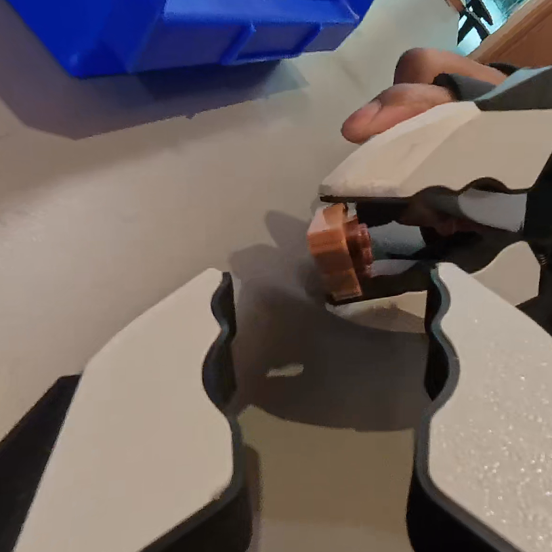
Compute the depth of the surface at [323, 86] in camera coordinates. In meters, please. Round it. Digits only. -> 0.38
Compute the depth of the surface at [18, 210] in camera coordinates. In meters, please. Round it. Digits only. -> 0.17
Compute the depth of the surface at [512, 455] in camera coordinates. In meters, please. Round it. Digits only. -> 0.07
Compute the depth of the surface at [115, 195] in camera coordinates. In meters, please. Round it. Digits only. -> 0.20
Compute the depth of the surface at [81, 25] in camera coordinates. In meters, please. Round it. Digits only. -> 0.20
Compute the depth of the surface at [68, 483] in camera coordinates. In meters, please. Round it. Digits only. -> 0.07
